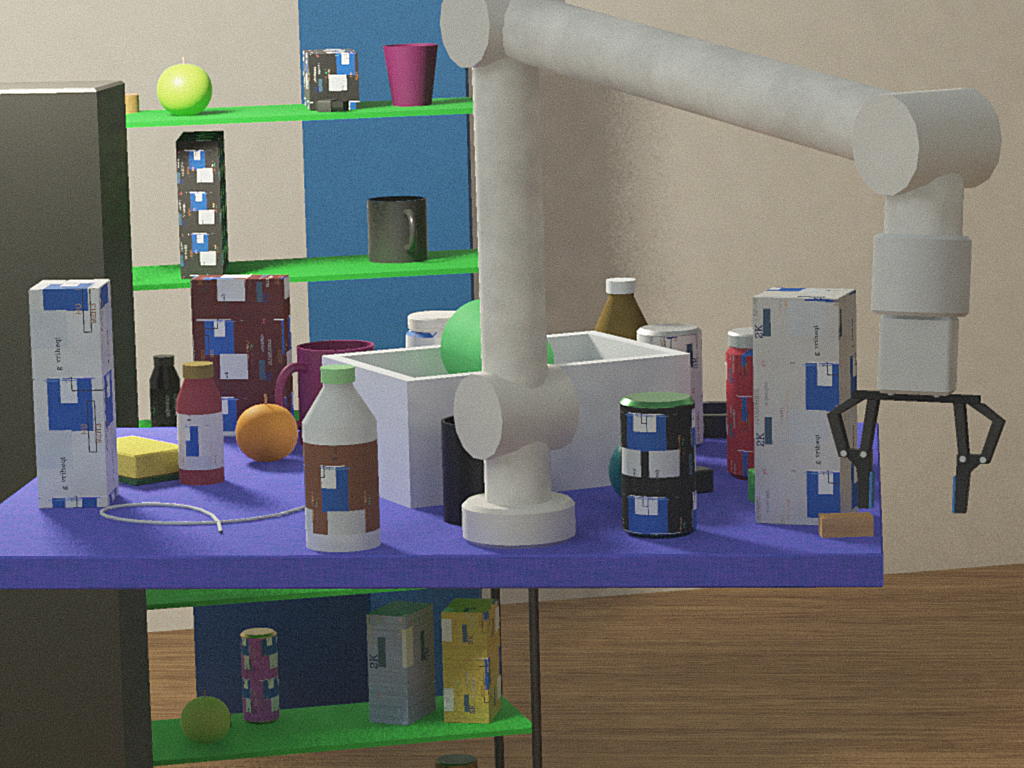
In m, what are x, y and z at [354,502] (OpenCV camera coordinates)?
(-0.137, 0.103, 2.929)

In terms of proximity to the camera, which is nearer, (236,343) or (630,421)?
(630,421)

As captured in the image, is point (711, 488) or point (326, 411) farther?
point (711, 488)

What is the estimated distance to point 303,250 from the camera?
6561 millimetres

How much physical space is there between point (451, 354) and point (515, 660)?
3061mm

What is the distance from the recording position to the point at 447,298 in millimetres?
5862

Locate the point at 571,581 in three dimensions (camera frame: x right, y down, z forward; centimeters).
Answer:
(5.1, 17.0, 290.1)

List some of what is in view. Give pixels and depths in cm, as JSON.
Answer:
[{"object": "box", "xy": [243, 338], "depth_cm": 354.0}]

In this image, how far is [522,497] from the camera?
115.70 inches

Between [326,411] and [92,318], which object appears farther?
[92,318]

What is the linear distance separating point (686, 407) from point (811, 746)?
2751 millimetres

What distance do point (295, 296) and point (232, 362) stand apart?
9.942ft

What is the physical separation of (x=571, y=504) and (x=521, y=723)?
196.6 centimetres

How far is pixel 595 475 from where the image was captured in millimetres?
3211

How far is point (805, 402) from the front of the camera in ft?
9.79

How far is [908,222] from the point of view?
249.8 centimetres

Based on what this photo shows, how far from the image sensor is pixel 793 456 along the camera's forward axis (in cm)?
299.4

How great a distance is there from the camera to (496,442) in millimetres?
2913
